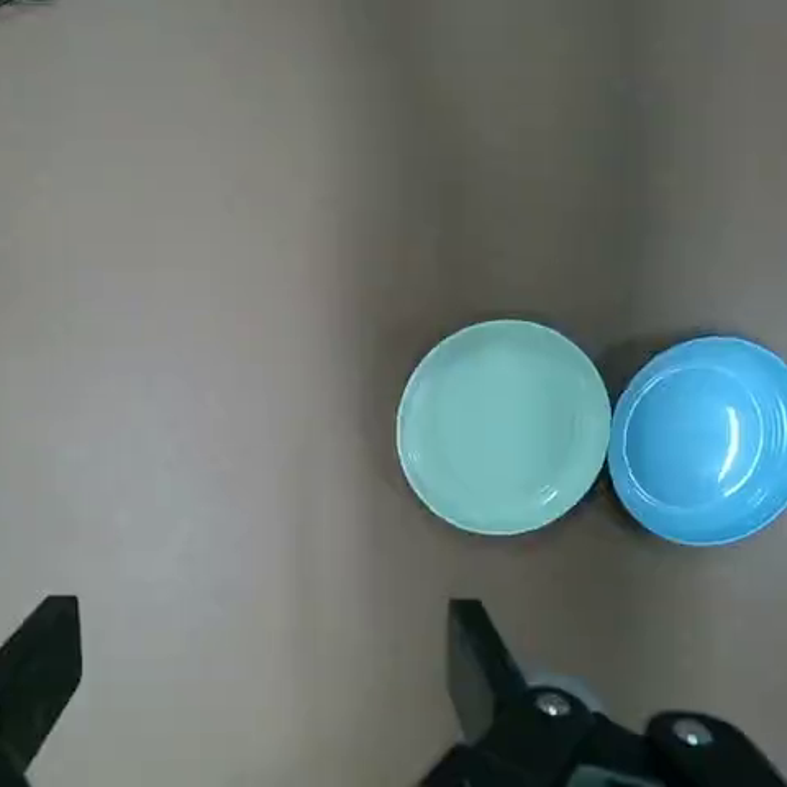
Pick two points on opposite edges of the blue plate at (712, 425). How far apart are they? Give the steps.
Real size ≈ 19.7 cm
Edge pixels: (710, 338), (710, 545)
Size in pixels = 545 − 338 = 207 px
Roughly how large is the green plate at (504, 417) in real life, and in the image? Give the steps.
Real size ≈ 19.9 cm
Edge pixels: (426, 504), (579, 351)
Size in pixels = √((579 − 426)² + (504 − 351)²) = 216 px
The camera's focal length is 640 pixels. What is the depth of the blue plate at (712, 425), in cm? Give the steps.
Distance from the camera = focal length × real size ÷ size in pixels = 640 × 19.7 ÷ 207 = 60.9 cm
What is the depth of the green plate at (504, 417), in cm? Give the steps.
Distance from the camera = focal length × real size ÷ size in pixels = 640 × 19.9 ÷ 216 = 59.0 cm
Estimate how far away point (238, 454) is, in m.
0.606
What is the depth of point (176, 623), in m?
0.619
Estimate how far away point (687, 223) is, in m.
0.600
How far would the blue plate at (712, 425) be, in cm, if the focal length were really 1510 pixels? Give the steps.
Distance from the camera = focal length × real size ÷ size in pixels = 1510 × 19.7 ÷ 207 = 143.7 cm
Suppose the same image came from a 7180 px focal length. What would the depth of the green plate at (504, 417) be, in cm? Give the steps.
Distance from the camera = focal length × real size ÷ size in pixels = 7180 × 19.9 ÷ 216 = 661.5 cm
